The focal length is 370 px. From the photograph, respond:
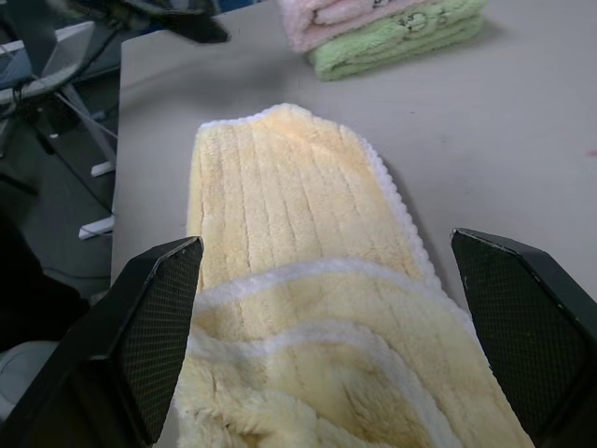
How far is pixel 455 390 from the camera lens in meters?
0.138

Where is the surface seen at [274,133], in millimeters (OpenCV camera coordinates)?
(-14, -64, 261)

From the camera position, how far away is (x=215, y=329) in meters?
0.173

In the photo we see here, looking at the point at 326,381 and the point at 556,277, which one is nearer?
the point at 556,277

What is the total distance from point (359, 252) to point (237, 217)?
77 millimetres

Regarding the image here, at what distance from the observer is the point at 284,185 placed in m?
0.228

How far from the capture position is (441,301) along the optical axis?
0.530 ft

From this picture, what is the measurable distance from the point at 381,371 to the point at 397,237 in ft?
0.225

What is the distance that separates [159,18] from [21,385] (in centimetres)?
31.5

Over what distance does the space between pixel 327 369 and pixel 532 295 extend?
0.323ft

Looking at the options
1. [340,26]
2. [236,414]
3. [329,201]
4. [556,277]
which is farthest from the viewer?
[340,26]

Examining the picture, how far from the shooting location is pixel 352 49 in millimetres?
323

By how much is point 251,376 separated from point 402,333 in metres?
0.066

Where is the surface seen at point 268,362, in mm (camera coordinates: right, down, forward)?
(-11, 59, 155)

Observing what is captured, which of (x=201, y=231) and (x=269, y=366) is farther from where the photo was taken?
(x=201, y=231)

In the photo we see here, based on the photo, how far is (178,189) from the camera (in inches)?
10.54

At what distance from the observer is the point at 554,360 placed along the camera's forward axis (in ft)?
0.206

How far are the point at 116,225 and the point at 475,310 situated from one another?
0.237 m

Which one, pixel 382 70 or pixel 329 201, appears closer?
pixel 329 201

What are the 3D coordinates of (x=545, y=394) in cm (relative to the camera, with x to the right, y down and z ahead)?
(4.5, 3.0, 6.5)

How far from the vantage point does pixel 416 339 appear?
0.500 ft

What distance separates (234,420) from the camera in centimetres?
14.1

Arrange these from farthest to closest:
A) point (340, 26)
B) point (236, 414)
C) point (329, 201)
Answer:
point (340, 26) > point (329, 201) > point (236, 414)
